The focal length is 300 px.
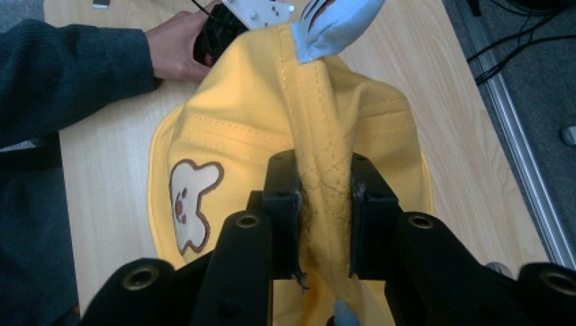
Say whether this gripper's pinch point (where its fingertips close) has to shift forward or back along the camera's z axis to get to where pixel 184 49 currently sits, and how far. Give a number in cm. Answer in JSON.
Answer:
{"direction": "forward", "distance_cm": 25.1}

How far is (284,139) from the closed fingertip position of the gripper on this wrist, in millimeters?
21

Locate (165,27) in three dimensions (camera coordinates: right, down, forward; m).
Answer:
(-0.152, -0.167, 0.364)

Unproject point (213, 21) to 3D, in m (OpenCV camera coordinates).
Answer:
(-0.080, -0.155, 0.321)

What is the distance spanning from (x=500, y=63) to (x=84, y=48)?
55.48 inches

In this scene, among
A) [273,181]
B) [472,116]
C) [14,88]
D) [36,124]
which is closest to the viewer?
[273,181]

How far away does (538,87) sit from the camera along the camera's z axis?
1.19 meters

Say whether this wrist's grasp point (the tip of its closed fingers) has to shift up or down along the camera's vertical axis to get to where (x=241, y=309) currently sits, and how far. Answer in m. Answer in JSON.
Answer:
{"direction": "down", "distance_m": 0.017}

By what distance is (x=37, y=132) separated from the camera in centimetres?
36.0

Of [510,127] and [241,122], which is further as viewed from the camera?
[510,127]

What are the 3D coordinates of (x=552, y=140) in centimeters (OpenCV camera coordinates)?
(103.2, -8.6, 114.2)

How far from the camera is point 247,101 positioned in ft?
0.41

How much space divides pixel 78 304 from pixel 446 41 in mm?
660

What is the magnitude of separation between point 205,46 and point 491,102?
3.924 ft

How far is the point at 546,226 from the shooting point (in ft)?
3.47

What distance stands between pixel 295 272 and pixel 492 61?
1.44 meters

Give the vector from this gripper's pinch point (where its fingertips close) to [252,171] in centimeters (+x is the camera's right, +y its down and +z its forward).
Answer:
(-2.3, -0.3, 0.8)

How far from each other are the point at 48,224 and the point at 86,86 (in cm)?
19.2

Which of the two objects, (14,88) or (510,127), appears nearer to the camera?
(14,88)

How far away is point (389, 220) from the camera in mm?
77

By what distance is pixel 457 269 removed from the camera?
0.185 ft

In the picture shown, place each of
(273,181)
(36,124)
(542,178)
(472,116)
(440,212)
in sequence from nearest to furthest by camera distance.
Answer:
(273,181) < (36,124) < (440,212) < (472,116) < (542,178)

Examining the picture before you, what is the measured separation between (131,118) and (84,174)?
0.09 metres

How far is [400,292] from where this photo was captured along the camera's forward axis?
2.78 inches

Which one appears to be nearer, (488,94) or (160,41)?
(160,41)

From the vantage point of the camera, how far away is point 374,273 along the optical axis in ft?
0.27

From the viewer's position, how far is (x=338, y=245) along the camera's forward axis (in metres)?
0.09
